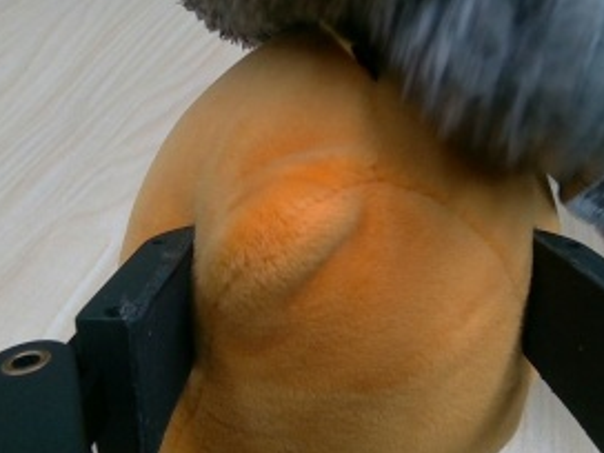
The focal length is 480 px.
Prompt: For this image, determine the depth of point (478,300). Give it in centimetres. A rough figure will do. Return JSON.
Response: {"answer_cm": 8}

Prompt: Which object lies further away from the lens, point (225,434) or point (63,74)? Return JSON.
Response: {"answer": "point (63,74)"}

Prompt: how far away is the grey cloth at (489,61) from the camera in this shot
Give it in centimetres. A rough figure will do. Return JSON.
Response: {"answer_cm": 7}

